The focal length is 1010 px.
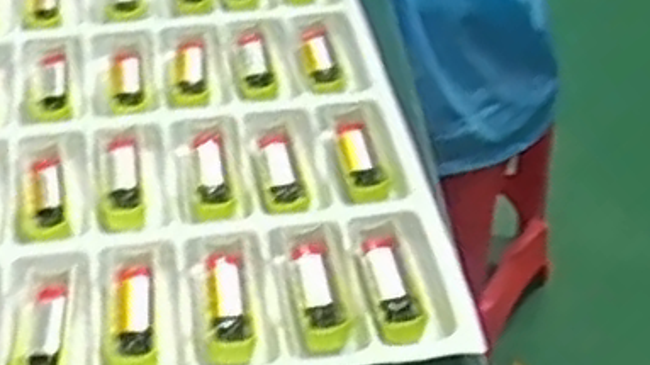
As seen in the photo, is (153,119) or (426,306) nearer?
(426,306)

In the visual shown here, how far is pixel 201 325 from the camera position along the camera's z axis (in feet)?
1.81

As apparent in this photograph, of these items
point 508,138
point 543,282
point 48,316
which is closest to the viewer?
point 48,316

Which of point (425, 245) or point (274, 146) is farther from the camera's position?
point (274, 146)

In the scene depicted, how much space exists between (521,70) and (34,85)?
62.8cm

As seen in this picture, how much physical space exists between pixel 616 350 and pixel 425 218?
987mm

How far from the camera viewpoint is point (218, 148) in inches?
25.63

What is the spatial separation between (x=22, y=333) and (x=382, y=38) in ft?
1.14

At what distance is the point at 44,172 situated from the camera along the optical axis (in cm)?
64.0

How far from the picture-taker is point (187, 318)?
1.821ft

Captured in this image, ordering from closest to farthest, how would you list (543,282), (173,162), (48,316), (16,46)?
(48,316), (173,162), (16,46), (543,282)

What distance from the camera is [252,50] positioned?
73.6 cm

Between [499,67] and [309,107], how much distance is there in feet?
1.71

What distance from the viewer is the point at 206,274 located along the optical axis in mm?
577

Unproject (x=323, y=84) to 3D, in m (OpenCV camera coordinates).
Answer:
(-0.001, -0.070, 0.719)

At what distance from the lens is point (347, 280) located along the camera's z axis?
1.876ft

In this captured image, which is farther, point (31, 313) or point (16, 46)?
point (16, 46)

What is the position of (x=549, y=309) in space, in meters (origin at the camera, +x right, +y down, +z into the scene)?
(0.347, 0.197, 1.544)

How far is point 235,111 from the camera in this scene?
0.68 m

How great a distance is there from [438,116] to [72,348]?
654 mm

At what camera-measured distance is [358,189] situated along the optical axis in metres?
0.63

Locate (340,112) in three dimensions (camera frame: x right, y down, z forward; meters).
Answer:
(0.010, -0.046, 0.674)

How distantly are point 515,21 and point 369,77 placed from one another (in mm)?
468
